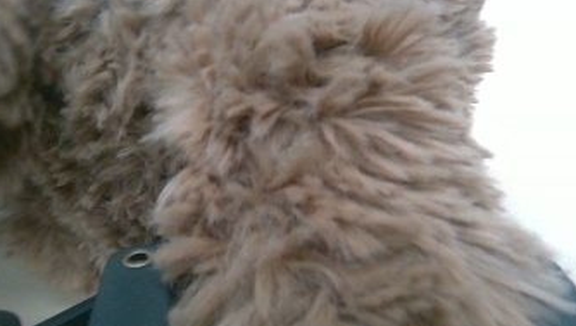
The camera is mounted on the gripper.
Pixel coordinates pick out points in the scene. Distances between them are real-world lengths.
**Question:** How far is the spot at pixel (507,125) from the spot at pixel (261,118)? A rough figure will do.
**Answer:** approx 6 inches

**Question:** camera to the spot at pixel (195,216) distance pls
A rough figure will do.
**Answer:** Estimated at 3 inches.

**Question:** Out of the spot at pixel (535,38) and the spot at pixel (507,125), which one is the farther away?
**Answer:** The spot at pixel (535,38), I'd say.

**Question:** Please tell me the depth of the spot at pixel (556,37) as seen from the camera. A rough figure will do.
**Answer:** Somewhere near 9 inches.

**Question:** For my depth test, please say which of the spot at pixel (571,28) and the spot at pixel (261,118) is the farther object.
**Answer:** I'd go with the spot at pixel (571,28).

**Question:** Measure how far the spot at pixel (535,38) and the spot at pixel (571,28) are from each other. A rough figure will do.
**Answer:** I'd say 1 inch.

